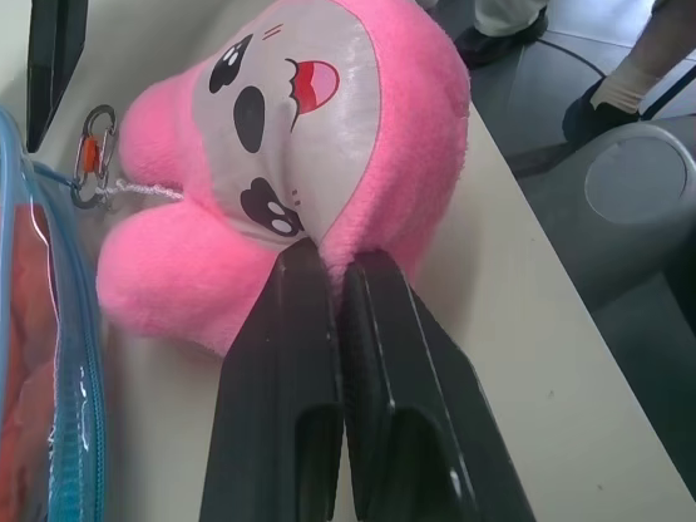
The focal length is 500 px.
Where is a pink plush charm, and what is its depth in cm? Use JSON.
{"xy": [321, 129], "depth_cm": 8.8}
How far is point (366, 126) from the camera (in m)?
0.084
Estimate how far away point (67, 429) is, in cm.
11.7
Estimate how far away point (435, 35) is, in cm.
9.7
